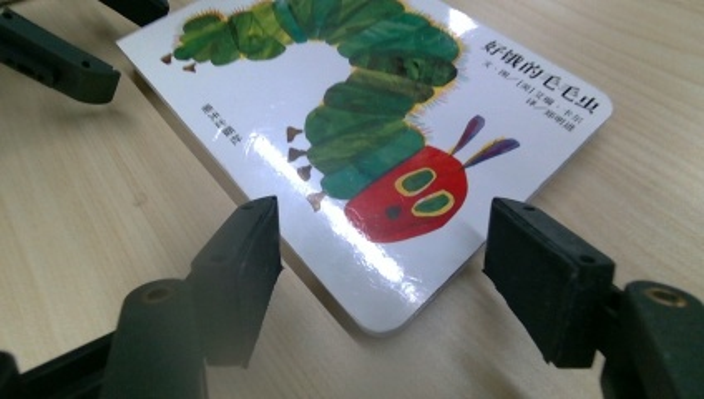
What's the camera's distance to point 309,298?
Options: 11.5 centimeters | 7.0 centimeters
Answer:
11.5 centimeters
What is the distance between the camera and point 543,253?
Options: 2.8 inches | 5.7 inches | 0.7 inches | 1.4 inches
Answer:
2.8 inches
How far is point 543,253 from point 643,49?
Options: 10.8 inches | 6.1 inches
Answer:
6.1 inches
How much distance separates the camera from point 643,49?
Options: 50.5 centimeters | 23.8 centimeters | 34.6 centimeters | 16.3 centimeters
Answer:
16.3 centimeters
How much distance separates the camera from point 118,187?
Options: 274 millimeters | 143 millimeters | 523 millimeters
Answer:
143 millimeters
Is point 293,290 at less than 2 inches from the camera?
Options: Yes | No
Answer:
No
